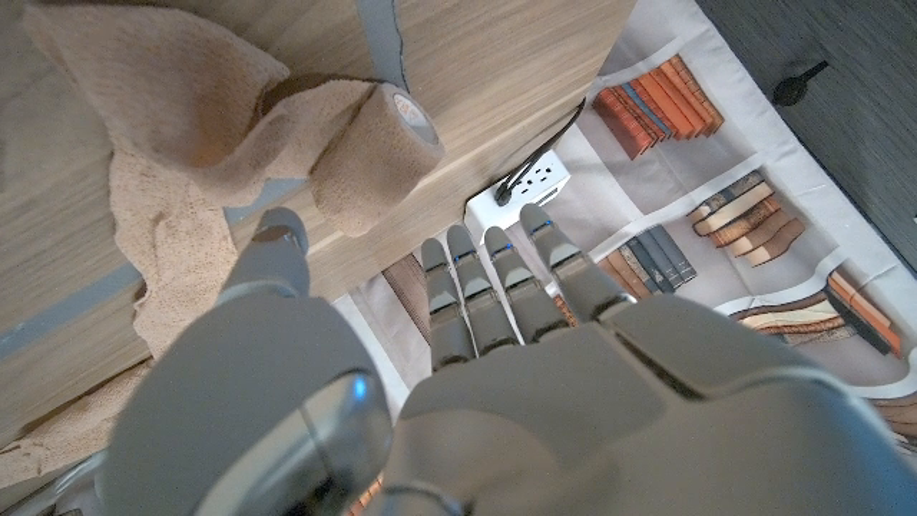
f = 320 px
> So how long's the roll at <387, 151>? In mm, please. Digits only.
80
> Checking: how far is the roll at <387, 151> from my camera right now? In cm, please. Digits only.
17
